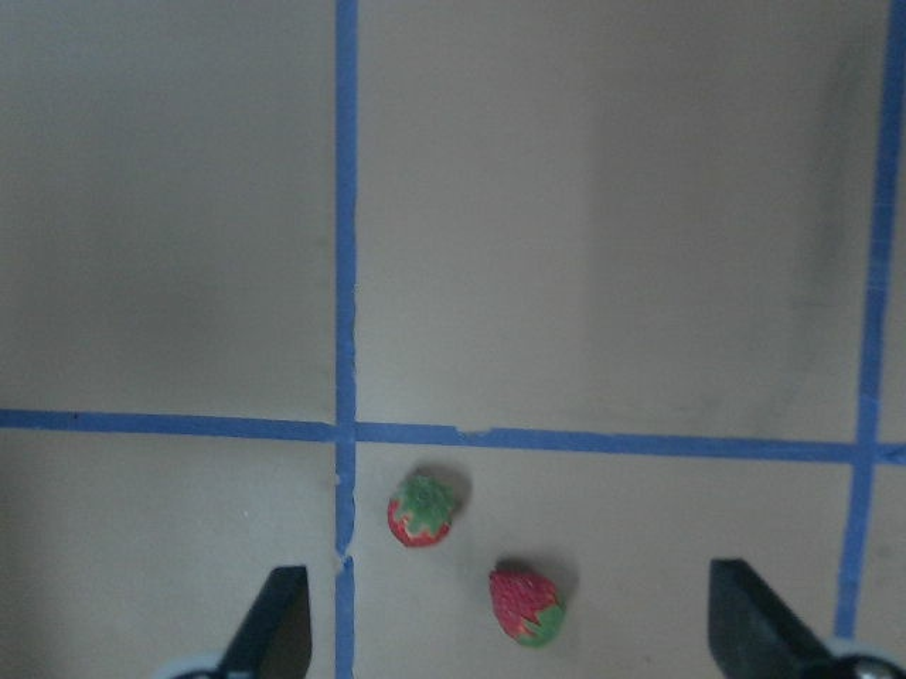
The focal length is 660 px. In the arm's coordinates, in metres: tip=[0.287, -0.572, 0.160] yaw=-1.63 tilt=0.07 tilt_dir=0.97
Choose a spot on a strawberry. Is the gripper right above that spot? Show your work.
Strawberry: pixel (524, 597)
Spot straight below the gripper: (504, 441)
Gap right in the picture ≈ 0.008 m
Gap up in the picture ≈ -0.067 m
Picture right, in the arm's axes = (cos(yaw), sin(yaw)) = (cos(-1.63), sin(-1.63)) = (-0.059, -0.998)
Picture up, in the arm's axes = (-sin(yaw), cos(yaw)) = (0.998, -0.059)
Move = gap right * picture right + gap up * picture up = 0.008 * (-0.059, -0.998) + (-0.067) * (0.998, -0.059) = (-0.067, -0.004) m
Target = tip + move = (0.287, -0.572) + (-0.067, -0.004) = (0.220, -0.576) m
Distance to move = sqrt((-0.067)^2 + (-0.004)^2) = 0.067 m
Lined up (within 0.02 m)? 0.067 >= 0.02, so no
